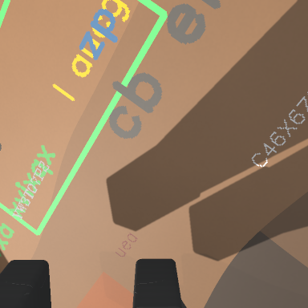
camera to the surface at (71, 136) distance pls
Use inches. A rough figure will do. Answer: About 4in.
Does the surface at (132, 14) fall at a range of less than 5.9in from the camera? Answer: Yes.
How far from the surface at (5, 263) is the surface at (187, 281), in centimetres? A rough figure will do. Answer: About 7cm.
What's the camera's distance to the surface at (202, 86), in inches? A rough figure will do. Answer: About 3in.
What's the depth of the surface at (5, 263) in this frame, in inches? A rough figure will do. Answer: About 5in.
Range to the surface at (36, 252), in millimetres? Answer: About 122mm.
